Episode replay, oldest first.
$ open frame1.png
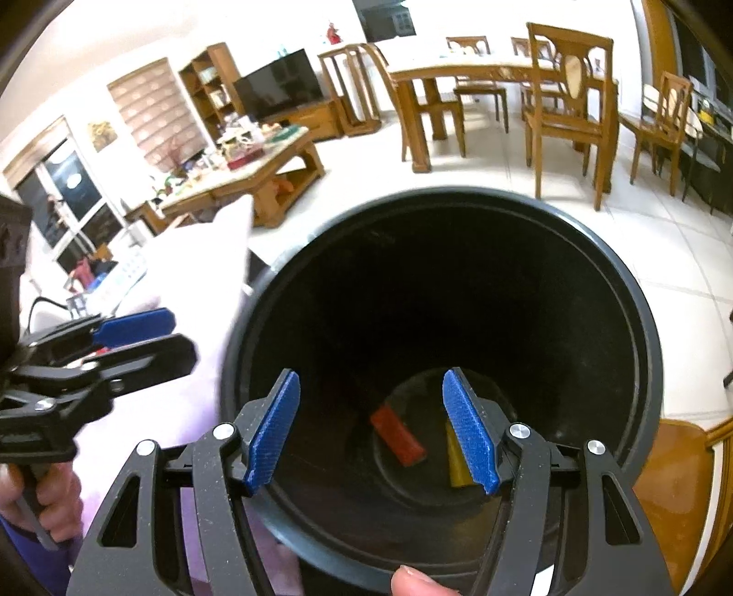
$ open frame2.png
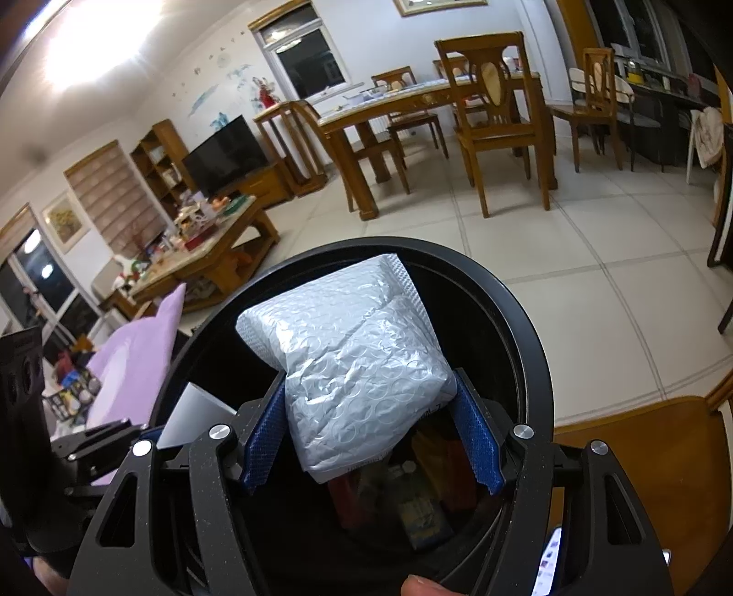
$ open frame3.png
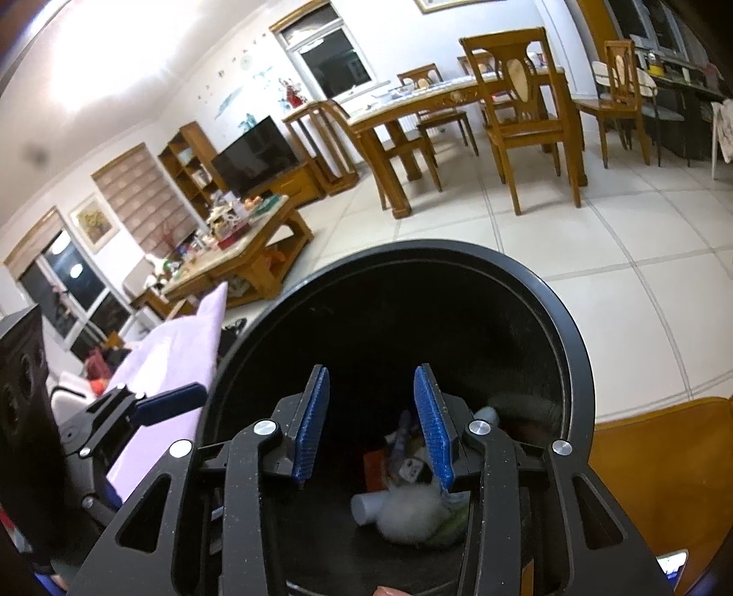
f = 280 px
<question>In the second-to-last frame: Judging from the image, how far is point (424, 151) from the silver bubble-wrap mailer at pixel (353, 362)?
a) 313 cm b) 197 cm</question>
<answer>a</answer>
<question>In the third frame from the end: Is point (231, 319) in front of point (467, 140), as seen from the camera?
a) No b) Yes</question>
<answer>b</answer>
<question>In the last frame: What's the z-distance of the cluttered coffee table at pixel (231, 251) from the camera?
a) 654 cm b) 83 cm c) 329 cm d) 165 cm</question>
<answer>d</answer>
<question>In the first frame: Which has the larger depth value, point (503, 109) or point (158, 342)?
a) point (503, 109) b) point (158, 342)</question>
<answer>a</answer>
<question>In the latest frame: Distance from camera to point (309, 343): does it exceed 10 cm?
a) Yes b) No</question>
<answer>a</answer>
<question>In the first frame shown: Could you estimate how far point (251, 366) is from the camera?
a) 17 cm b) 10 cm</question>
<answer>a</answer>
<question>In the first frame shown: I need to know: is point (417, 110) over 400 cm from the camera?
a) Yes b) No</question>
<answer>b</answer>
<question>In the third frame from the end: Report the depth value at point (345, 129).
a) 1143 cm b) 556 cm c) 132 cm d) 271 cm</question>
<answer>d</answer>
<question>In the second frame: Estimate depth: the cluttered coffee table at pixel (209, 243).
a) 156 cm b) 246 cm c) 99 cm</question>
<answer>a</answer>
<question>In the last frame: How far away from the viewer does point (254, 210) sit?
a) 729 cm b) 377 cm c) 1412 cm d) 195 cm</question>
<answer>d</answer>
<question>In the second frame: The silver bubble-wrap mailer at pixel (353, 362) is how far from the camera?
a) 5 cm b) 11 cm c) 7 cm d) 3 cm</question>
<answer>b</answer>
